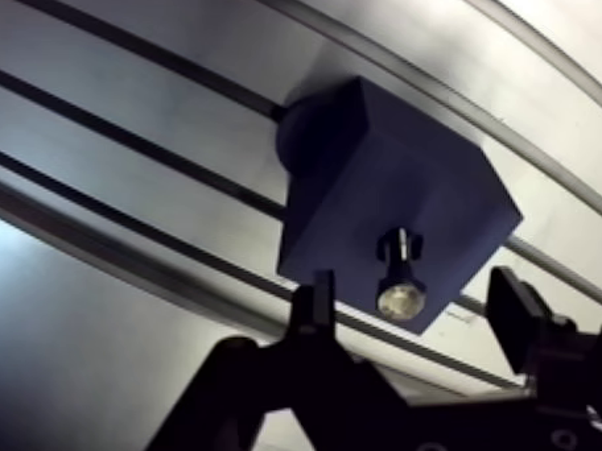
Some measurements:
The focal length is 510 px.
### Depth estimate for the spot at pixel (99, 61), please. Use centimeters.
23.3 cm

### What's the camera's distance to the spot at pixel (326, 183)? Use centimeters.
19.5 cm

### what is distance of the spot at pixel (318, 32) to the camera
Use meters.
0.224 m

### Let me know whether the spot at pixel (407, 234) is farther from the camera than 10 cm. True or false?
true

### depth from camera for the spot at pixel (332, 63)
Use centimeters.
23.1 cm

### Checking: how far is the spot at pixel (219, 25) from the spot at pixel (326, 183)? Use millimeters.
96 mm

